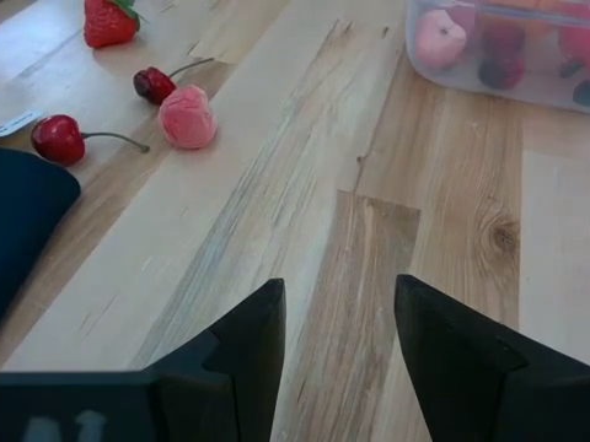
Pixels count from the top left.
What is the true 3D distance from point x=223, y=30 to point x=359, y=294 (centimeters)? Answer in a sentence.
As the crow flies, point x=223, y=30 to point x=359, y=294 is 22.7 centimeters.
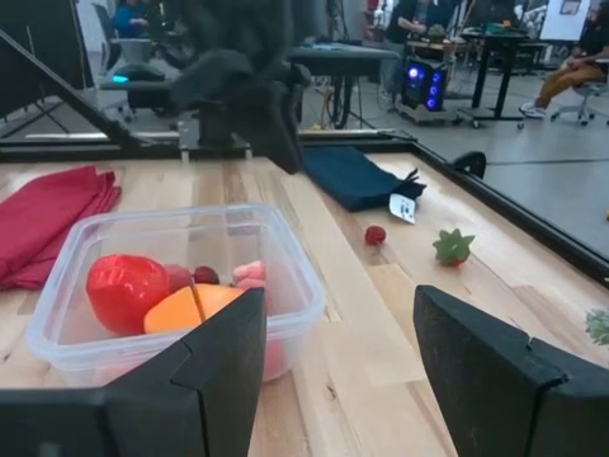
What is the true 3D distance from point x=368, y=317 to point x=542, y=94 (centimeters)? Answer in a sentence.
As the crow flies, point x=368, y=317 to point x=542, y=94 is 488.2 centimeters.
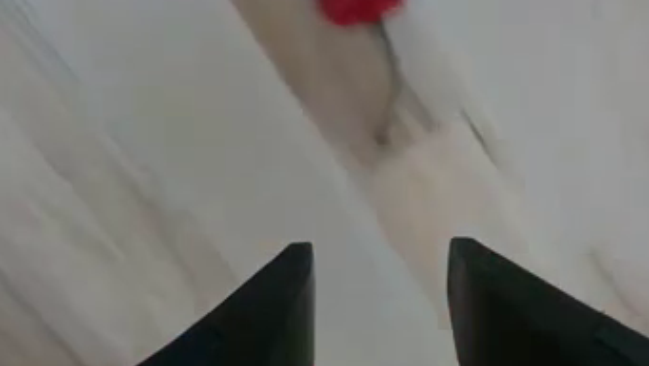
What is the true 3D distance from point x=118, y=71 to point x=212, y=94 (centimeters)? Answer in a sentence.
As the crow flies, point x=118, y=71 to point x=212, y=94 is 2.5 centimeters.
